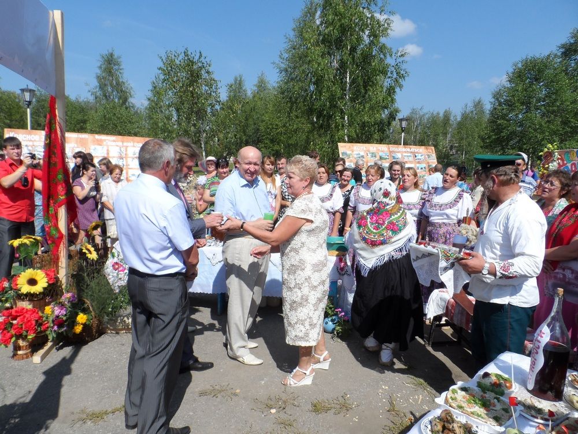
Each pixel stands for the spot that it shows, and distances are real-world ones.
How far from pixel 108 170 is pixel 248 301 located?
6272 mm

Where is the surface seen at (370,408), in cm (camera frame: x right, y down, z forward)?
(64, 151, 283)

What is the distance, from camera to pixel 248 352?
3.50 m

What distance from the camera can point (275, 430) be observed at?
2.58m

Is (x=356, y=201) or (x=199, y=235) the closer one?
(x=199, y=235)

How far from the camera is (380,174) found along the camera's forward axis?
19.5ft

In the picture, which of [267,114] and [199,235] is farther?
[267,114]

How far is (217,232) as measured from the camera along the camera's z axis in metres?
3.34

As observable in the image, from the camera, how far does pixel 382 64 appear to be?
16.7m

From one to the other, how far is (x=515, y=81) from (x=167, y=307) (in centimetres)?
2804

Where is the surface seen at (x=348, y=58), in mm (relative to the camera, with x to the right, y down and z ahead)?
(2733, -7318, 16547)

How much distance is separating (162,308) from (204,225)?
0.80 m

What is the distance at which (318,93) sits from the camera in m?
17.0

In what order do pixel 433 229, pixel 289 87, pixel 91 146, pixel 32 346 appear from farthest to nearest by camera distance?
pixel 289 87, pixel 91 146, pixel 433 229, pixel 32 346

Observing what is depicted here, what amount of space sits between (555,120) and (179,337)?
2737cm

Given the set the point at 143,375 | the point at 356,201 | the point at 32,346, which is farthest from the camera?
the point at 356,201

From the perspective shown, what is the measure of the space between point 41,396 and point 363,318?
9.10ft

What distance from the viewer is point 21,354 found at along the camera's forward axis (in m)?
3.40

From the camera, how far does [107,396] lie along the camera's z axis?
9.48ft

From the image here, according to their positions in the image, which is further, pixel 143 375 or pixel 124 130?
pixel 124 130

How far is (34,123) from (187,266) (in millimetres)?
39958

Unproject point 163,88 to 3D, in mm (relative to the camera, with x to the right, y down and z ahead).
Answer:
(-4968, -5106, 14242)

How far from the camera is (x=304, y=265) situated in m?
2.91
